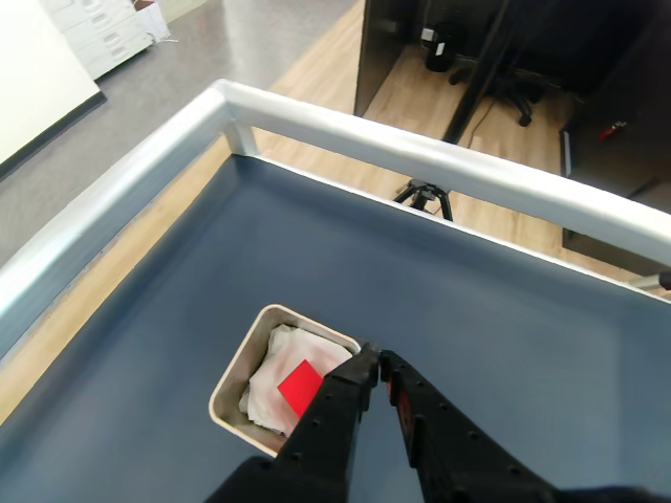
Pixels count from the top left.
the point at (541, 319) depth (from camera) (mm): 265
estimated 3D distance, the point at (404, 275) to the point at (540, 297) (mm): 89
the point at (404, 275) camera depth (mm): 286
